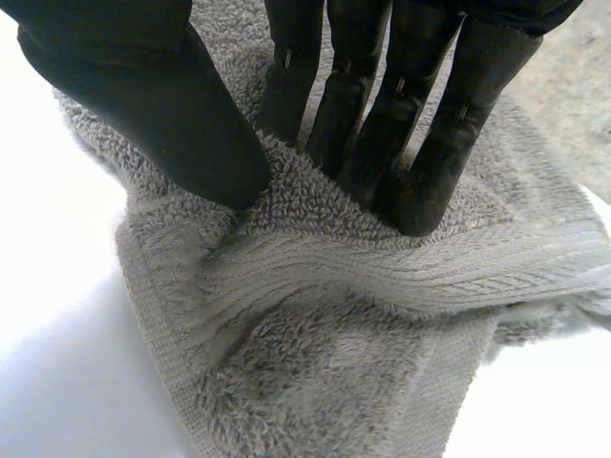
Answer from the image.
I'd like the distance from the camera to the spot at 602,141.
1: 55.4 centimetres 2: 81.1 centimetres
1: 55.4 centimetres
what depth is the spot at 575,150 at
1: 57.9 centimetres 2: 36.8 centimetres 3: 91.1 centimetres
1: 57.9 centimetres
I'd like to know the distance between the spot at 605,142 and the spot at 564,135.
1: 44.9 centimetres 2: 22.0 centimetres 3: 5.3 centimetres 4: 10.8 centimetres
3: 5.3 centimetres
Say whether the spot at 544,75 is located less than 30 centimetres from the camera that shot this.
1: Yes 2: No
2: No
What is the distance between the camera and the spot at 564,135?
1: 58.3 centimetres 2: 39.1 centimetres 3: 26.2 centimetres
1: 58.3 centimetres
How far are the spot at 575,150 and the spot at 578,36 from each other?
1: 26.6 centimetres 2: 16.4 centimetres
2: 16.4 centimetres
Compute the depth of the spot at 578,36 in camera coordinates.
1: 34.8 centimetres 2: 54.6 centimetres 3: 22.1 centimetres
2: 54.6 centimetres
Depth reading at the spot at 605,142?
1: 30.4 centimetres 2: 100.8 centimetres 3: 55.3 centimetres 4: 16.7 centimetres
3: 55.3 centimetres
